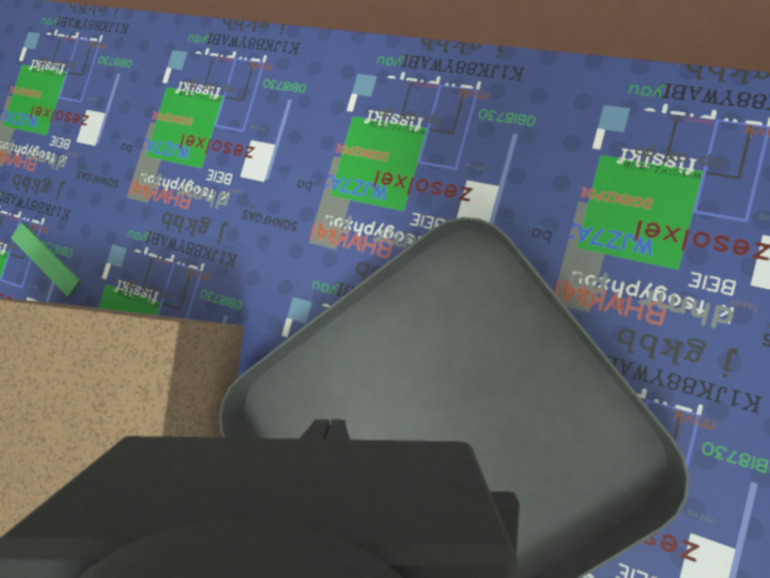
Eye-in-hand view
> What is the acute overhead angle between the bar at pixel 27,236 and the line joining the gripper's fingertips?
approx. 37°
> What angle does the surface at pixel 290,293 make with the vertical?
approx. 90°
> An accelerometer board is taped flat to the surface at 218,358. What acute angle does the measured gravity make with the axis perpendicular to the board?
approx. 90°
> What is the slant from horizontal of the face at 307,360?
approx. 0°
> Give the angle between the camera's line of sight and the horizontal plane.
approx. 74°
